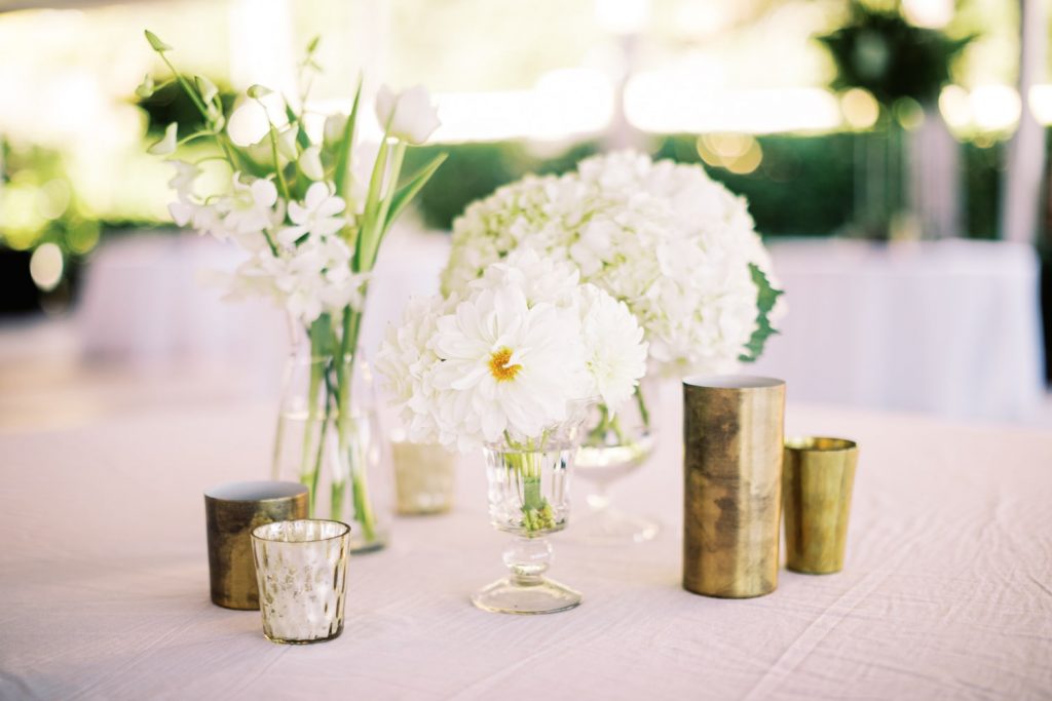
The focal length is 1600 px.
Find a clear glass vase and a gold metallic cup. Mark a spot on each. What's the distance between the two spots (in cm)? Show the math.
Clear glass vase: pixel (530, 515), depth ≈ 98.7 cm
Gold metallic cup: pixel (731, 484), depth ≈ 100.3 cm
Gap in the image plane ≈ 12.7 cm
Depth gap = 100.3 - 98.7 = 1.6 cm
Distance = √(gap in the image plane² + depth gap²) = √(12.7² + 1.6²) = 12.8 cm
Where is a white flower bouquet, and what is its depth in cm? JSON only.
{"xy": [304, 225], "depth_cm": 104.3}
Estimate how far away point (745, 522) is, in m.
1.003
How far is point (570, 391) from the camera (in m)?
0.925
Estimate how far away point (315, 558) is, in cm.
93.1
